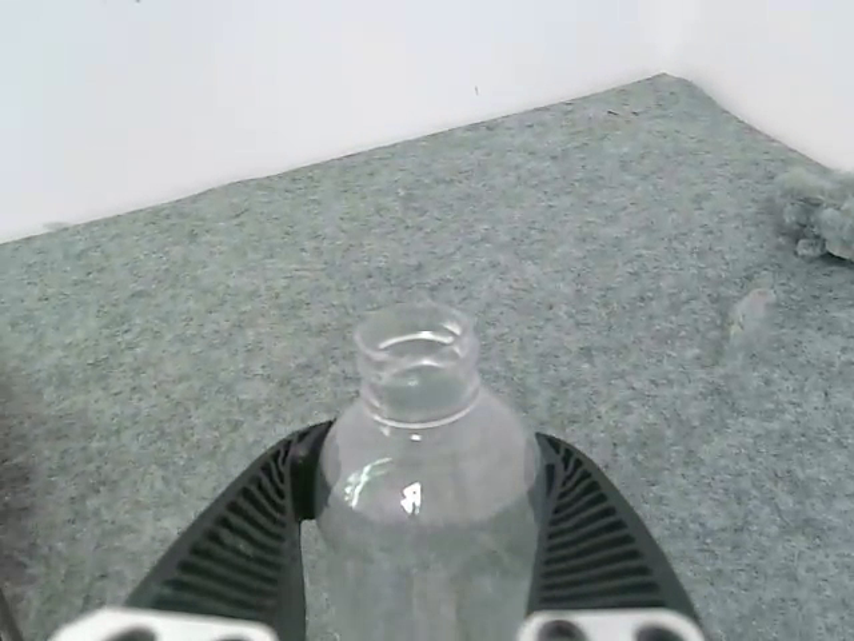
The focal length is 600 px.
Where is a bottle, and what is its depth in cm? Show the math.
Pixel: (429, 493)
Edges: (318, 472), (539, 472)
Apparent size = 539 - 318 = 221 px
Physical size ≈ 4.3 cm
Distance from the camera = focal length · physical size / apparent size = 600 · 4.3 / 221 = 11.7 cm
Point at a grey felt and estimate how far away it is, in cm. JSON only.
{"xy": [176, 334], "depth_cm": 32.3}
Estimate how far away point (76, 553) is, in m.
0.247
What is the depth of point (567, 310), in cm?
31.6
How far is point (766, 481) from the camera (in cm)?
24.2
